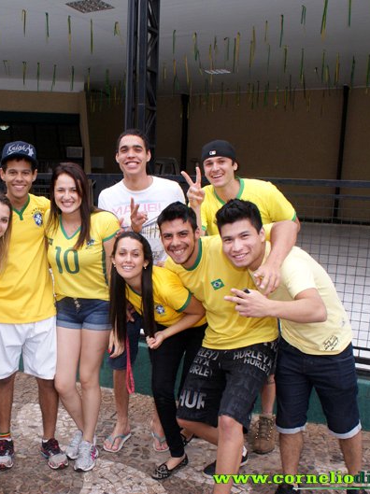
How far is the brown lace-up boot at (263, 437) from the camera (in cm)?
330.3
